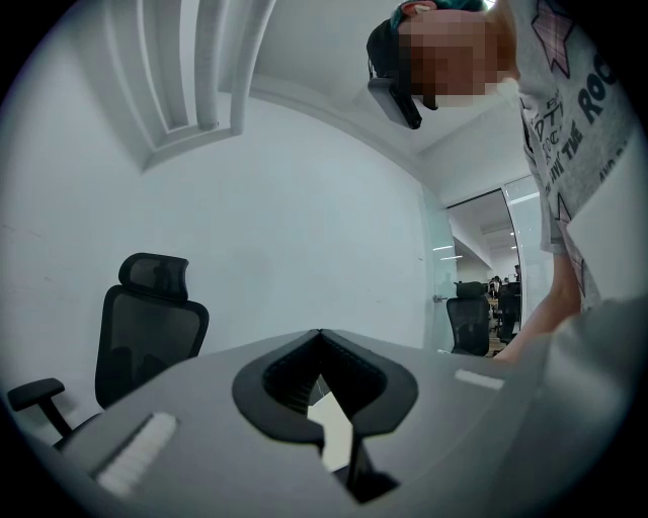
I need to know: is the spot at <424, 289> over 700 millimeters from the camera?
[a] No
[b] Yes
b
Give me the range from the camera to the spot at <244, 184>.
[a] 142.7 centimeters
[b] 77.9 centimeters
b
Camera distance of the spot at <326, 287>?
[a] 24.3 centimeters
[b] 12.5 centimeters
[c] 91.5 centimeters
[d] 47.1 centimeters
c
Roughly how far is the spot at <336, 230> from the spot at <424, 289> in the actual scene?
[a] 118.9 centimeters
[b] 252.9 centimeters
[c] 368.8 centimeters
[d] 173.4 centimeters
a
